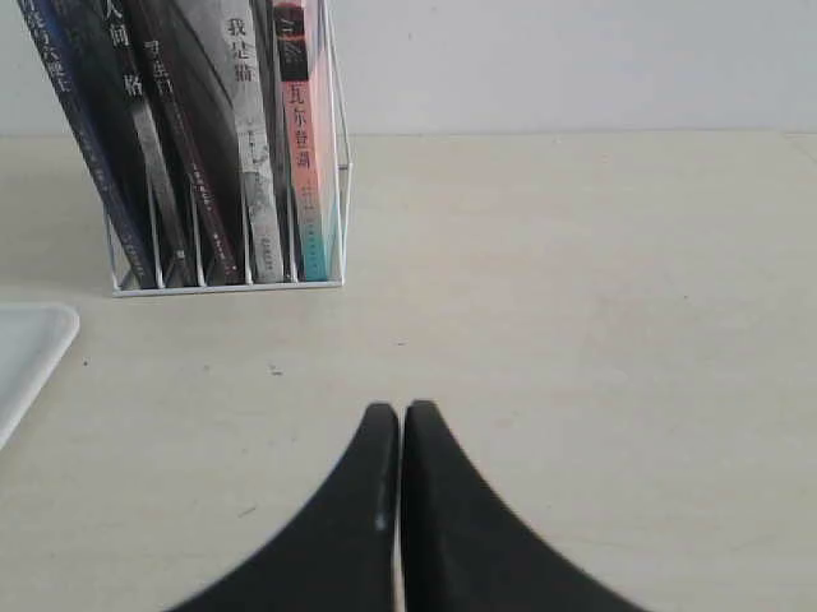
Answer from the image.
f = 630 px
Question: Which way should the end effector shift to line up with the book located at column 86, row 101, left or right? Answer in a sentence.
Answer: For alignment with the book located at column 86, row 101, the direction of travel is left.

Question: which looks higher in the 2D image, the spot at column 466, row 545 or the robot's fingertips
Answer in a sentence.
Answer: The robot's fingertips are higher in the 2D image.

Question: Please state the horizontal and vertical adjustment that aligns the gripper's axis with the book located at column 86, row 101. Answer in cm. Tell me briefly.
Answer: Shift 18.7 centimeters to the left and 3.9 centimeters up.

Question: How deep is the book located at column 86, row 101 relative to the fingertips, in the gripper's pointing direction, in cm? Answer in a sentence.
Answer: The fingertips would come level with the book located at column 86, row 101 after a forward move of 29.2 centimeters.

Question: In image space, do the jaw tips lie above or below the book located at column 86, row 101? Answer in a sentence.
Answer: In the image, the jaw tips are below the book located at column 86, row 101.

